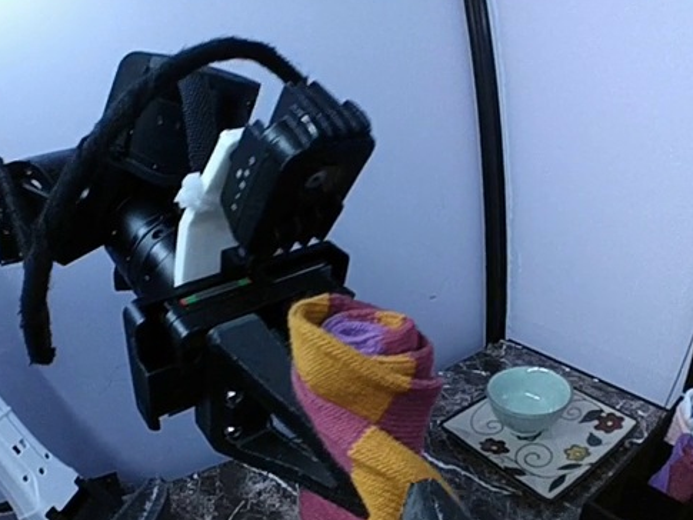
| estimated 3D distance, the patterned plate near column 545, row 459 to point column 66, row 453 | 635 mm |
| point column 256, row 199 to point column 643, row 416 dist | 706 mm |
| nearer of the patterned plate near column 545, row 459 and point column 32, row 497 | point column 32, row 497 |
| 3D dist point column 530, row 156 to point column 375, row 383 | 743 mm |
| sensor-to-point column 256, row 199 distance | 133 mm |
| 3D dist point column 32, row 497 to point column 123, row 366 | 272 mm |
